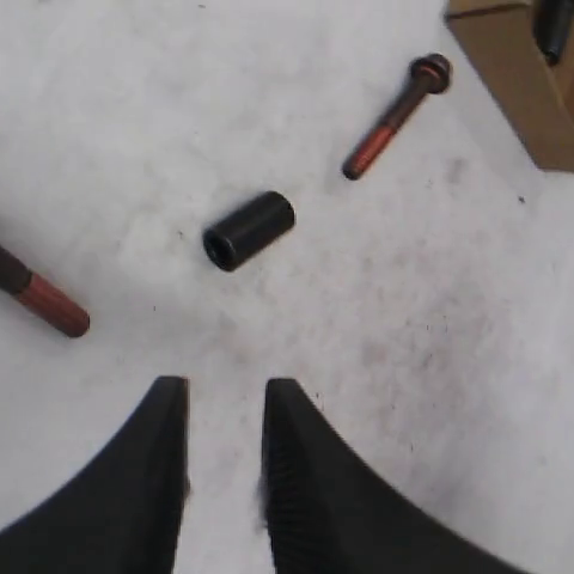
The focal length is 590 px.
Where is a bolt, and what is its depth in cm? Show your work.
Position in the image: (431, 71)
Opposite edges: (347, 160), (447, 59)
Size in the image = √((447 − 347)² + (160 − 59)²) = 142 px
Actual size ≈ 6.9 cm
Distance = focal length × actual size ÷ size in the image = 590 × 6.9 ÷ 142 = 28.7 cm
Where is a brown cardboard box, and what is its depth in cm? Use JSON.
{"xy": [550, 104], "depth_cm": 31.5}
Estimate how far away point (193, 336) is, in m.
0.225
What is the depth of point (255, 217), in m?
0.220
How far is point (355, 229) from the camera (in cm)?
27.7
